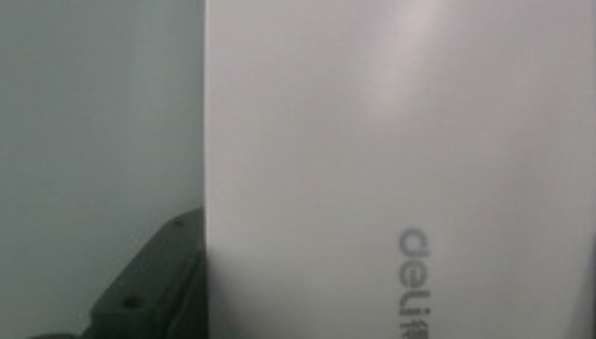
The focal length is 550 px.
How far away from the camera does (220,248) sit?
0.278 feet

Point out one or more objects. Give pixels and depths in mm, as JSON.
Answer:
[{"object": "white eraser", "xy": [401, 159], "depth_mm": 83}]

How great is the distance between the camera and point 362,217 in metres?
0.083

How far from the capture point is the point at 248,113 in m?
0.086

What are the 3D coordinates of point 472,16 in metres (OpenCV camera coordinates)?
(0.027, -0.023, 0.085)

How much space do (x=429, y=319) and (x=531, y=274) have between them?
0.017 m

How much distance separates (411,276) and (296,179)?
0.023 meters

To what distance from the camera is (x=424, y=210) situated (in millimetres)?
82

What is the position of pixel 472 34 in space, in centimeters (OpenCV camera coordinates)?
(2.7, -2.1, 8.5)

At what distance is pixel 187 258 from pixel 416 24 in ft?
0.161

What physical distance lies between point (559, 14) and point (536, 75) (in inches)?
0.42

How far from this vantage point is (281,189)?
8.4cm

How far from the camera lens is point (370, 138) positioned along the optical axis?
0.274 feet

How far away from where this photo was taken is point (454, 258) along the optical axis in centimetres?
8.1

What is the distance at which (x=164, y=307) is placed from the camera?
0.070 m
